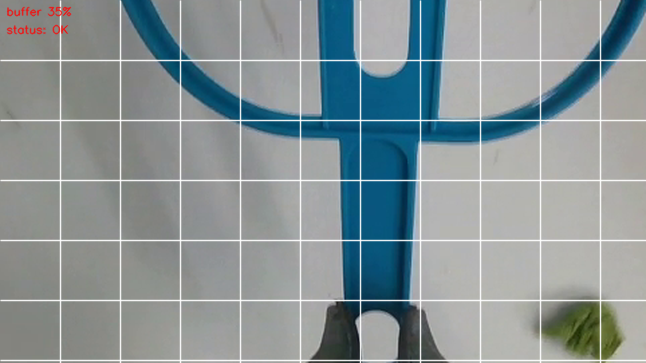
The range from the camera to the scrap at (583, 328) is 10.0 inches.
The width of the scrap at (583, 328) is 1.3 inches.
